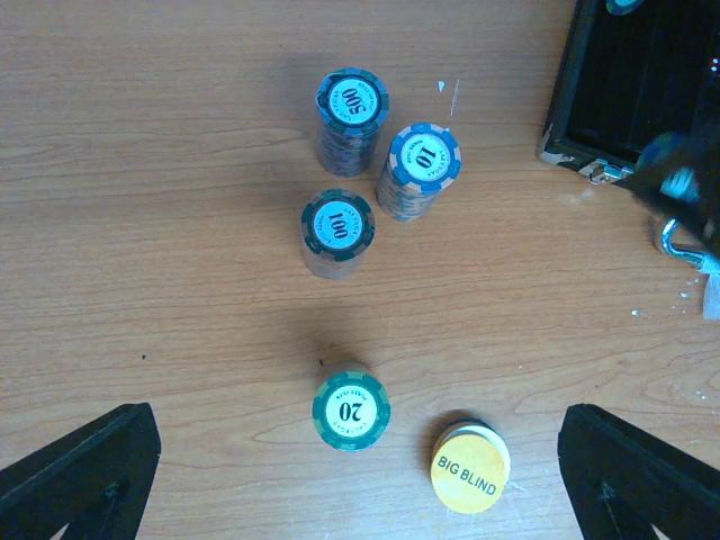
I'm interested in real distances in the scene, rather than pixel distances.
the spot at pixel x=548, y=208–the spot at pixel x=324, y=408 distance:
8.5 inches
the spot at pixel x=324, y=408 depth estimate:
8.7 inches
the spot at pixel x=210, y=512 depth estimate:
10.8 inches
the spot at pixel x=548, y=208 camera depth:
12.5 inches
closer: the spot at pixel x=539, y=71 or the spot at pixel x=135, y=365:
The spot at pixel x=135, y=365
